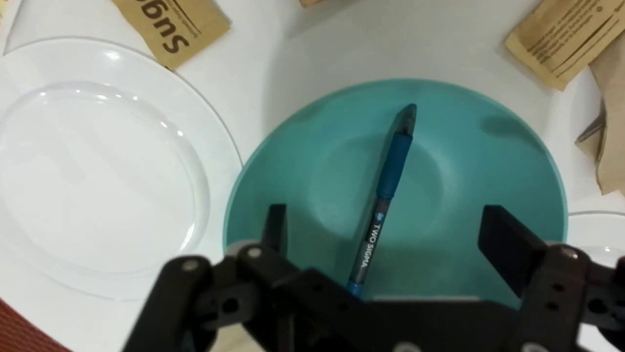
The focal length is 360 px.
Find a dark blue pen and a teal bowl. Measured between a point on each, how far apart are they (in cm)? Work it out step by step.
Dark blue pen: pixel (402, 137), depth ≈ 19.7 cm
Teal bowl: pixel (480, 163), depth ≈ 20.3 cm
Difference in the image plane ≈ 4.8 cm
Depth difference = 20.3 - 19.7 = 0.6 cm
Distance = sqrt(difference in the image plane^2 + depth difference^2) = sqrt(4.8^2 + 0.6^2) = 4.8 cm
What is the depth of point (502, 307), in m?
0.094
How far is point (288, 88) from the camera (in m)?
0.212
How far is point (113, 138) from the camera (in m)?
0.221
